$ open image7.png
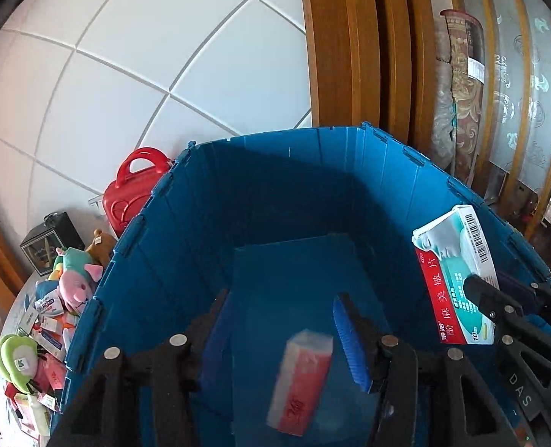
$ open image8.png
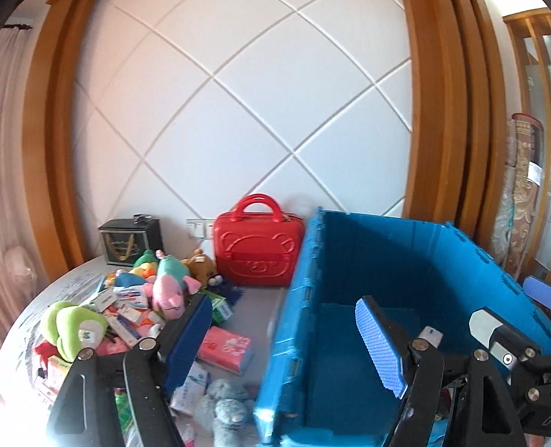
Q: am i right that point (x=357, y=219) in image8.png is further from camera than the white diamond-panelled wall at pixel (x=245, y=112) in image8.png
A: No.
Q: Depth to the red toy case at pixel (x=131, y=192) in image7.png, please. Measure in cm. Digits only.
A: 53.2
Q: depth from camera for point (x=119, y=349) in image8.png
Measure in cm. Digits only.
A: 36.2
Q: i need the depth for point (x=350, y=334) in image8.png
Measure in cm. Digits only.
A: 55.6
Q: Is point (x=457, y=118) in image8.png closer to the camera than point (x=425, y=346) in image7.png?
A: No.
